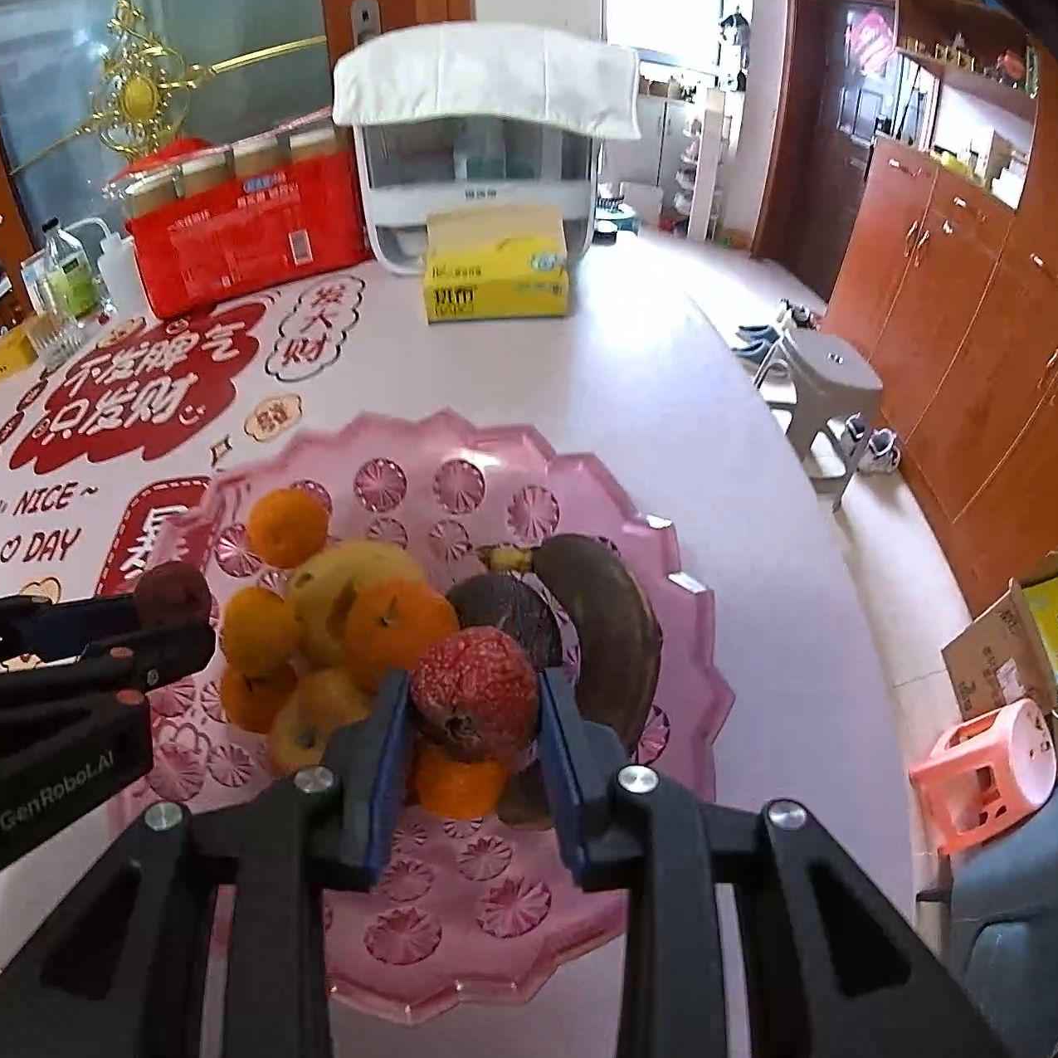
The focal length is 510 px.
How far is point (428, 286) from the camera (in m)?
0.411
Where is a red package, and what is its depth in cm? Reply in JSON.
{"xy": [285, 224], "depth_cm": 47.3}
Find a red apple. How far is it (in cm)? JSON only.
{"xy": [473, 685], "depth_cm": 10.5}
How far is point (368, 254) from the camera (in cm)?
55.6
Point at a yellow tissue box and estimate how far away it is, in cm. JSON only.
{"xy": [492, 261], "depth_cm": 41.1}
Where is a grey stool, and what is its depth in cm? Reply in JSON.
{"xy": [833, 382], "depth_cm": 91.8}
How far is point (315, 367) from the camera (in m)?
0.417
